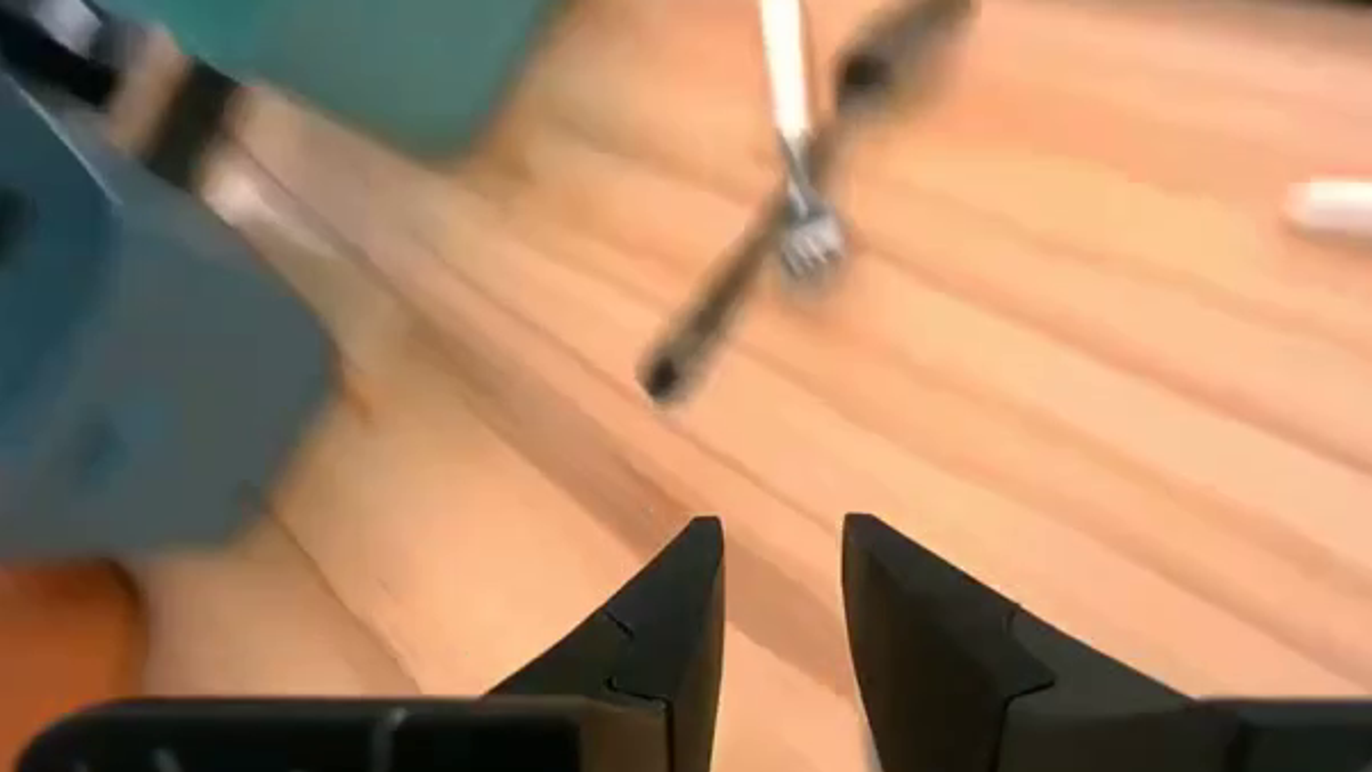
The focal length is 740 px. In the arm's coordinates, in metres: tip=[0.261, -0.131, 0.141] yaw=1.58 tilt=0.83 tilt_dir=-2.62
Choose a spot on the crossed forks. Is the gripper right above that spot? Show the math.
Crossed forks: pixel (781, 206)
Going straight down, the gripper lands at: (974, 611)
Gap right in the image ≈ -0.057 m
Gap up in the image ≈ 0.162 m
Image right, in the arm's axes = (cos(yaw), sin(yaw)) = (cos(1.58), sin(1.58)) = (-0.009, 1.000)
Image up, in the arm's axes = (-sin(yaw), cos(yaw)) = (-1.000, -0.009)
Move = gap right × image right + gap up × image up = -0.057 × (-0.009, 1.000) + 0.162 × (-1.000, -0.009) = (-0.161, -0.058) m
Goal = tip + move = (0.261, -0.131) + (-0.161, -0.058) = (0.100, -0.189) m
Length of the move = √((-0.161)² + (-0.058)²) = 0.171 m
Lined up (within 0.02 m)? 0.171 ≥ 0.02, so no
